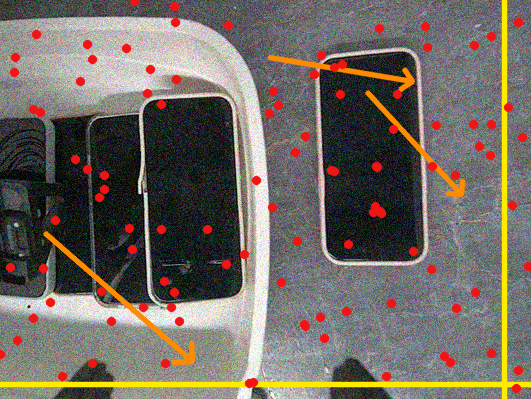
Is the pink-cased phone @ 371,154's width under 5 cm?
no
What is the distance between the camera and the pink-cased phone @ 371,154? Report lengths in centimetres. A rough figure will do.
28 cm
